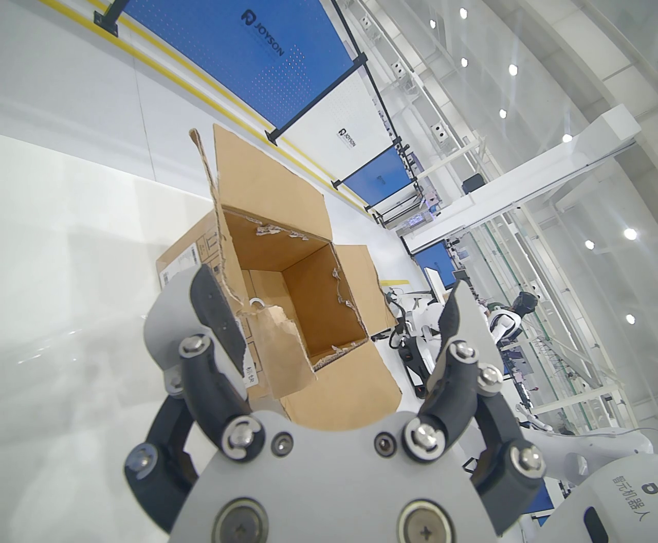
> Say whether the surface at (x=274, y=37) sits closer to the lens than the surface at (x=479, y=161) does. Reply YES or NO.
YES
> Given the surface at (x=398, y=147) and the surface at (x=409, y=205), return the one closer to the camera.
the surface at (x=398, y=147)
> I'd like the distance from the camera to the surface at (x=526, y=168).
553 centimeters
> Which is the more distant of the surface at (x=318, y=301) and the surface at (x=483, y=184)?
the surface at (x=483, y=184)
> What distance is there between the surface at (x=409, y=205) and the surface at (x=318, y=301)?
540 centimeters
